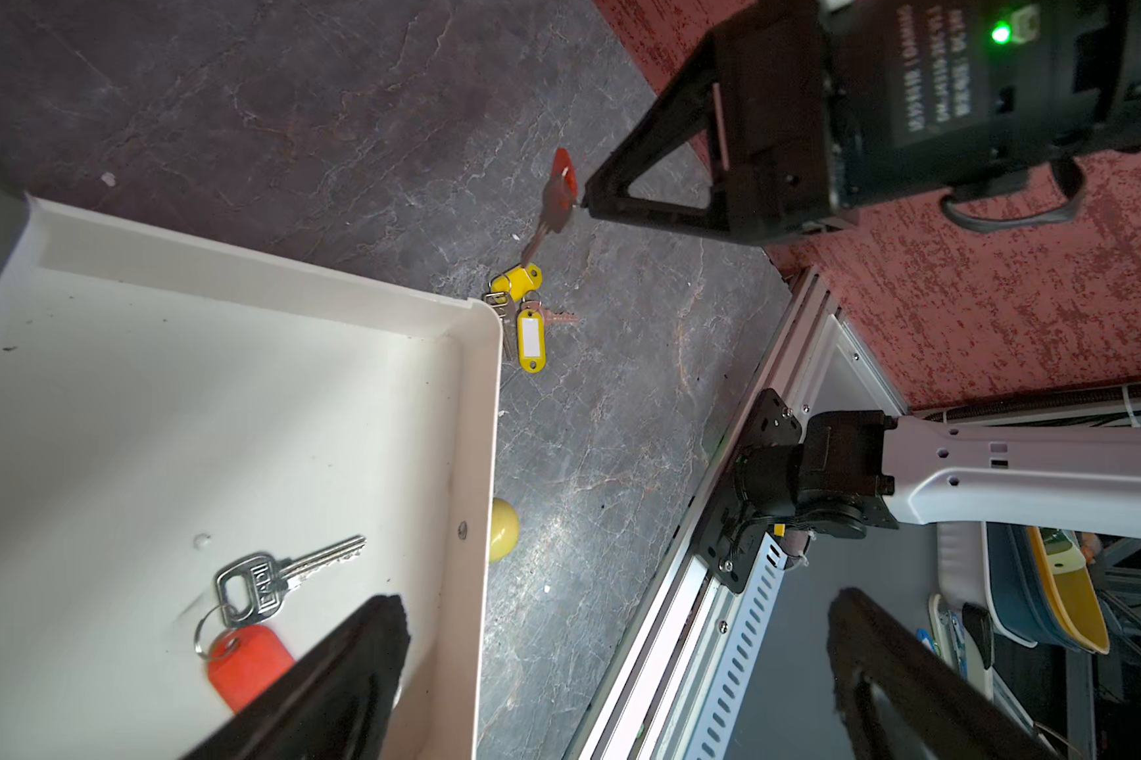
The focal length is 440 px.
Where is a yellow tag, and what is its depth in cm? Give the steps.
Position in the image: (530, 325)
Endpoints: (530, 309), (532, 372)
Apparent span = √((532 − 530)² + (372 − 309)²) = 63 px
Real span ≈ 4.8 cm
Depth = focal length × real span / apparent span = 440 × 4.8 / 63 = 33.5 cm
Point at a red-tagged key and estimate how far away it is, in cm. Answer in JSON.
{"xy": [254, 665], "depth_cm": 17.7}
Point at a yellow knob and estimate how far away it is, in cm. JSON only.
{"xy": [504, 534], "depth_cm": 21.5}
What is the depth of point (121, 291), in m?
0.177
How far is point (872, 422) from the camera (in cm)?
35.6
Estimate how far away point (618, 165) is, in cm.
18.3
